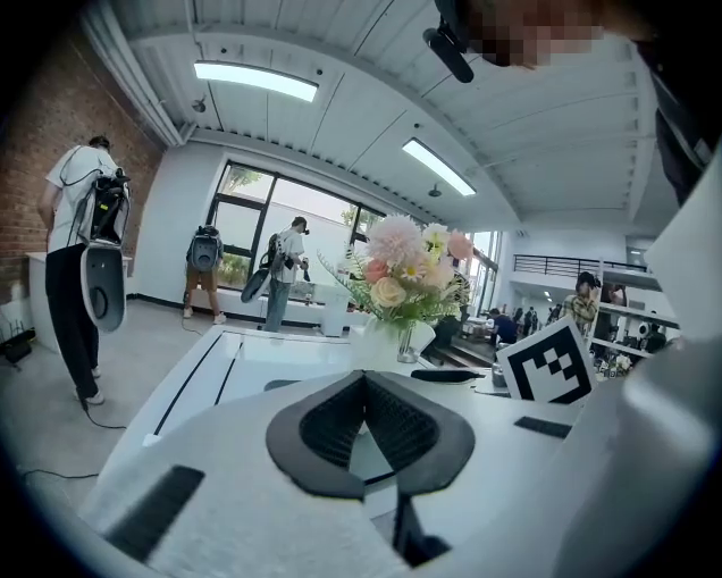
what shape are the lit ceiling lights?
long, thin rectangles
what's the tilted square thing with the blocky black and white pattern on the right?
a fiducial marker, like an ArUco tag
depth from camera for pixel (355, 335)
Pixel (355, 335) is at a depth of 0.65 m.
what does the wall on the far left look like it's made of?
It looks like it's made of reddish-brown brick.
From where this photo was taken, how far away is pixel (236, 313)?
The z-distance from the camera to pixel (236, 313) is 2.39 m.
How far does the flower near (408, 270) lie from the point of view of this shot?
The flower near (408, 270) has a depth from the camera of 0.20 m.
